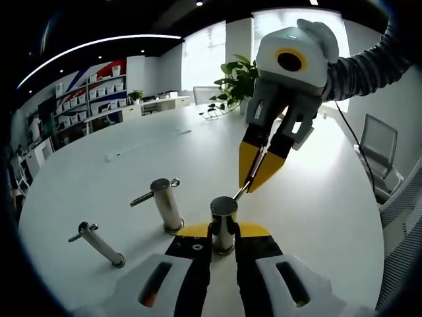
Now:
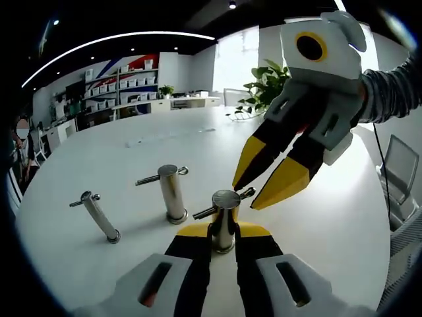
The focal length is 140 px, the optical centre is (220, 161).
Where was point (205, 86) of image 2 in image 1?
[174, 87]
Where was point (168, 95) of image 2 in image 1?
[138, 100]
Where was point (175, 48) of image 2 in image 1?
[142, 51]
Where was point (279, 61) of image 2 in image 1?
[247, 54]
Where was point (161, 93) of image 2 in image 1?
[131, 99]
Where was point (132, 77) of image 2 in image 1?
[101, 86]
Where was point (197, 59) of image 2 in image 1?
[164, 59]
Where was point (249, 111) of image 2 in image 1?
[222, 108]
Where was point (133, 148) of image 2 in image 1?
[113, 162]
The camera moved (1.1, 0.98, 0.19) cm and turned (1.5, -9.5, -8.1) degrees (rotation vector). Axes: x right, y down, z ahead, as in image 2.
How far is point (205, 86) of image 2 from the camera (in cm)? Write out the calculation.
Match in image 1: (174, 87)
Lens distortion: too large to triangulate
Estimated depth ≈ 430.7 cm
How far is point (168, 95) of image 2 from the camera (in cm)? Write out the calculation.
Match in image 1: (138, 100)
Lens distortion: too large to triangulate
Estimated depth ≈ 284.6 cm
